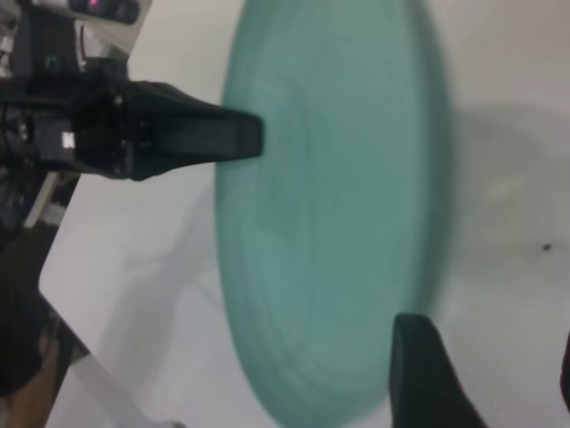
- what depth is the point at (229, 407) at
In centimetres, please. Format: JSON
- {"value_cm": 45}
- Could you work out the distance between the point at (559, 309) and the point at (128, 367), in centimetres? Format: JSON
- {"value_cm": 43}
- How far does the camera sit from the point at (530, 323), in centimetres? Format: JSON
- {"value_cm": 30}
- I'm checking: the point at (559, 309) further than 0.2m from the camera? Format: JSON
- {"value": true}
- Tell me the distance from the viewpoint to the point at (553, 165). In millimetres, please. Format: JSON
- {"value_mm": 318}
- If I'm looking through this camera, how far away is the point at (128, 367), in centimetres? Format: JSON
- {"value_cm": 57}
